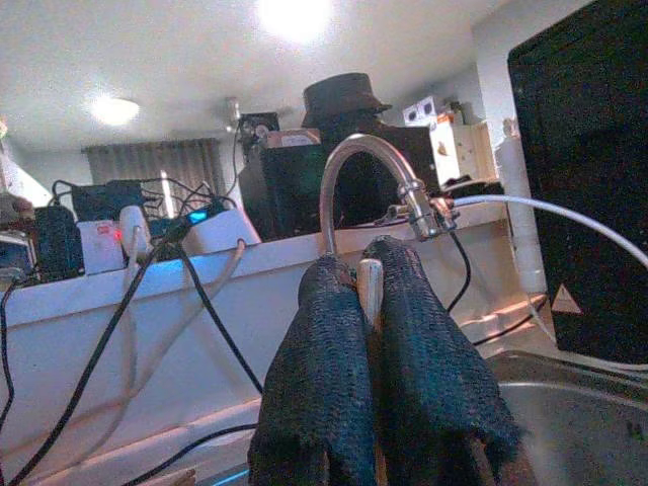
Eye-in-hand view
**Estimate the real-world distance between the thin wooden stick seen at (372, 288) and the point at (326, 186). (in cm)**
40.6 centimeters

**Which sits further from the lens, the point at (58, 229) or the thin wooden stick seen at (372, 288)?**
The point at (58, 229)

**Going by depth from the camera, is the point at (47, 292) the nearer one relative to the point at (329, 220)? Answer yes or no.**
Yes

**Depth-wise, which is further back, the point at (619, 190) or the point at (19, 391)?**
The point at (619, 190)

